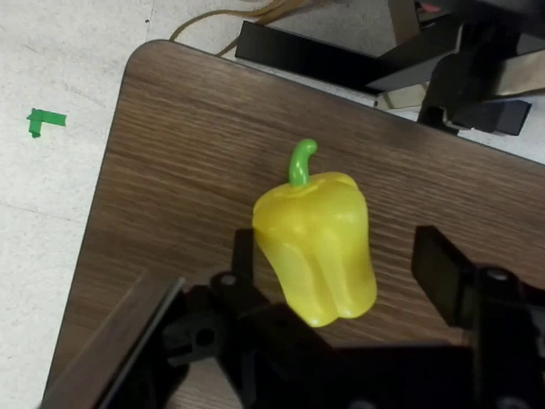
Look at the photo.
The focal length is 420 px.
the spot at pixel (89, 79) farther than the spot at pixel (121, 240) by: 24.8 inches
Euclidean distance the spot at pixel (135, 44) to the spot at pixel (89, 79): 4.5 inches
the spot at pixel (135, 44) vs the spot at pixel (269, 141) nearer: the spot at pixel (269, 141)
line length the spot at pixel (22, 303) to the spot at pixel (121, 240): 33.8 inches
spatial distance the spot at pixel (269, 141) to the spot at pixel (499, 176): 4.2 inches
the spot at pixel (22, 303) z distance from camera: 34.9 inches
